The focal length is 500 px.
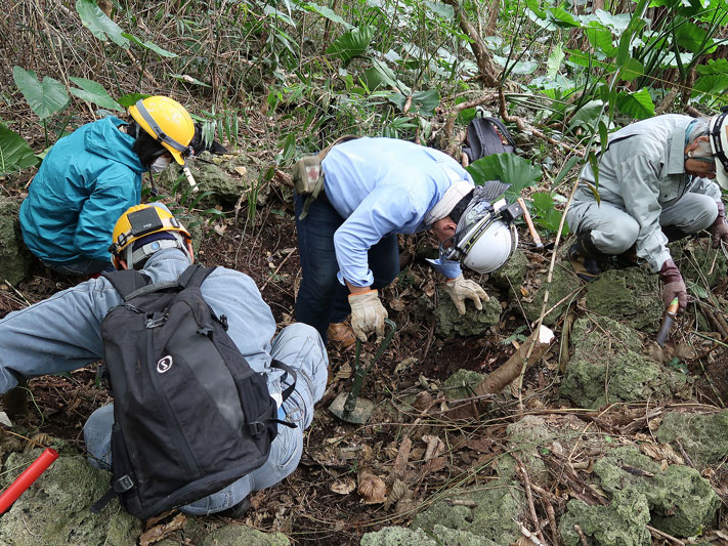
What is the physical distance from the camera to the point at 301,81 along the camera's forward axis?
203 inches

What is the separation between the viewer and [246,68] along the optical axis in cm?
539

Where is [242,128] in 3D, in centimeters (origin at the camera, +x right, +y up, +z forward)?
(-120, 142, 498)

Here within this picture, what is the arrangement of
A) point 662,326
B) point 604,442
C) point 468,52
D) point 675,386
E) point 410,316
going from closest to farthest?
point 604,442 → point 675,386 → point 662,326 → point 410,316 → point 468,52

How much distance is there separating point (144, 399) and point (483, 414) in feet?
6.06

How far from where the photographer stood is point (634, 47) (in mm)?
4895

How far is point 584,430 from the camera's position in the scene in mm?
2329

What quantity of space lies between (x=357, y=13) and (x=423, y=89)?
1541 millimetres

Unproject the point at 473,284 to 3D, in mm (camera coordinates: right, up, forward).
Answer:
(735, -75, 3382)

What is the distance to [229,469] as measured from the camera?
154 cm

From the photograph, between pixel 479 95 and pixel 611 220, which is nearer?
pixel 611 220

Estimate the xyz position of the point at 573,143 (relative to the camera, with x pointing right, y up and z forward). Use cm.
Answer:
(210, 129, 503)

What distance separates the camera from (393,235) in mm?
3151

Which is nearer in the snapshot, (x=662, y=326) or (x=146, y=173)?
(x=662, y=326)

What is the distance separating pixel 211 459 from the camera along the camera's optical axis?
1518mm

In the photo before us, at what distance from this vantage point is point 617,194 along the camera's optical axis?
3.74 metres

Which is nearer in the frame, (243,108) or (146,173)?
(146,173)

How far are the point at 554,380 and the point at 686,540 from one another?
3.93 feet

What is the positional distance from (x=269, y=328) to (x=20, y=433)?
995mm

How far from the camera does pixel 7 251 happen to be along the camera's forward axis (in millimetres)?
3251

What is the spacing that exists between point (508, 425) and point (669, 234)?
2.56 m

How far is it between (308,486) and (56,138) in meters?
3.46

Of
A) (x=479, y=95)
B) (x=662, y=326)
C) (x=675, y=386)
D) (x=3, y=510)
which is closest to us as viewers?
(x=3, y=510)
